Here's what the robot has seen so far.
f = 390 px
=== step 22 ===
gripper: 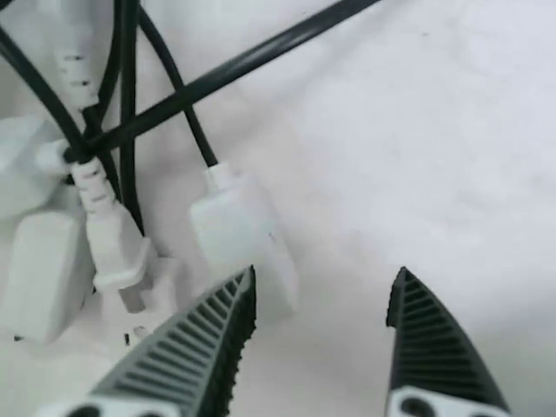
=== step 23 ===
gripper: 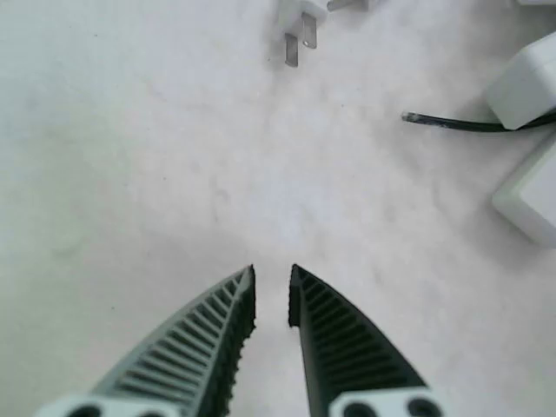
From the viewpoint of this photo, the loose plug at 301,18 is 157 mm away.
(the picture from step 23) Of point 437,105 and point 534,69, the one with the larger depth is point 437,105.
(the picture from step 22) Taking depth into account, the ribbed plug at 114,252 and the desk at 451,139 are 122 mm apart.
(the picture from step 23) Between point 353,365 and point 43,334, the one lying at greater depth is point 43,334.
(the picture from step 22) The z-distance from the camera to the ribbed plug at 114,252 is 132 mm.
